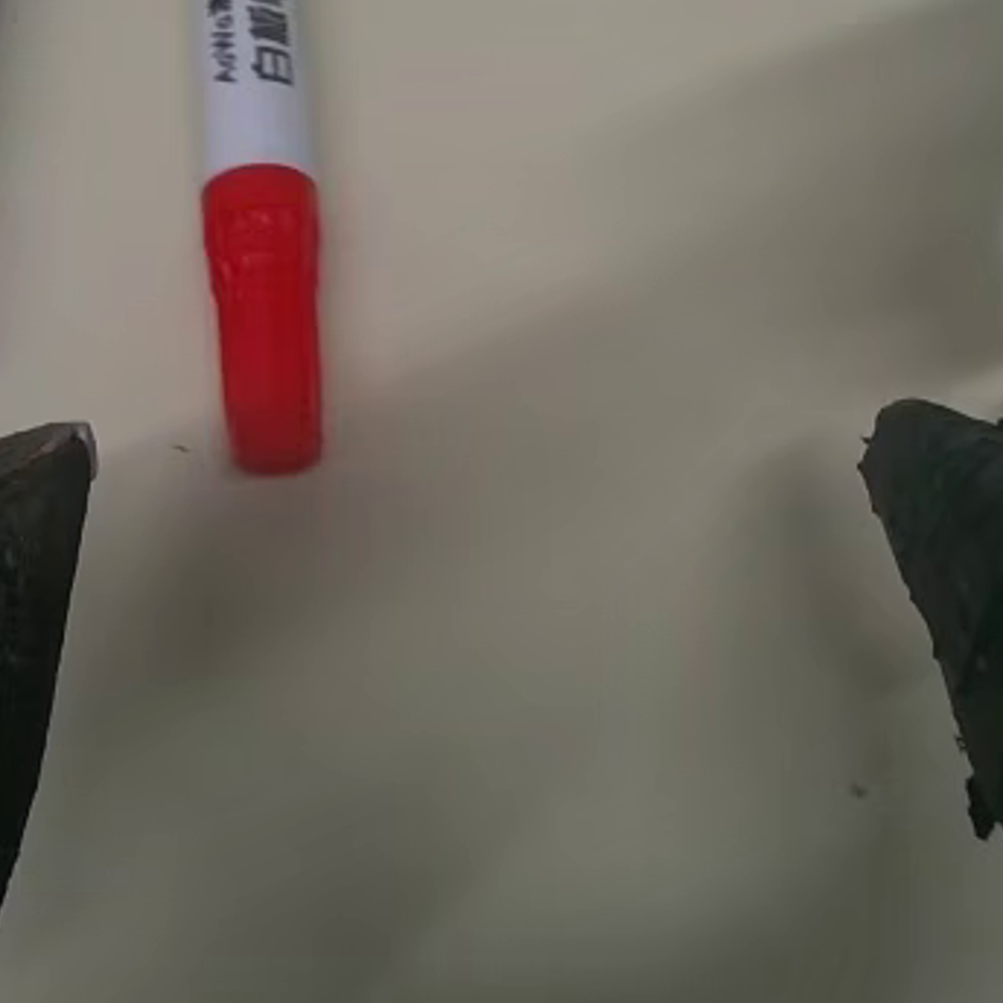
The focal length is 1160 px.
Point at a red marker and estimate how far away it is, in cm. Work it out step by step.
Pixel: (258, 144)
Endpoints: (199, 64), (298, 59)
Size in the image = √((298 - 199)² + (64 - 59)²) = 99 px
Physical size ≈ 1.1 cm
Depth = focal length × physical size / size in the image = 1160 × 1.1 / 99 = 12.9 cm
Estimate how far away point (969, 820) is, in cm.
9.1
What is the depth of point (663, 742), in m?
0.099
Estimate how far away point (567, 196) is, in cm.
13.0
